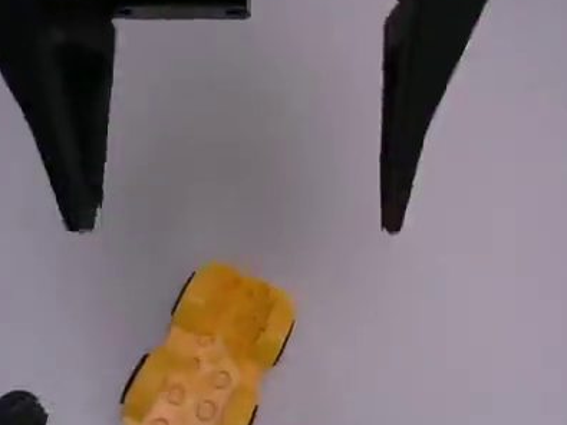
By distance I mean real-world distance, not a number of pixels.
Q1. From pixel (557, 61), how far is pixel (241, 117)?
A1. Approx. 28.6 centimeters

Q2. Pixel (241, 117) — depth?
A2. Approx. 37.2 centimeters

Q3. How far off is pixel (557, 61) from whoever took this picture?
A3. Approx. 46.8 centimeters

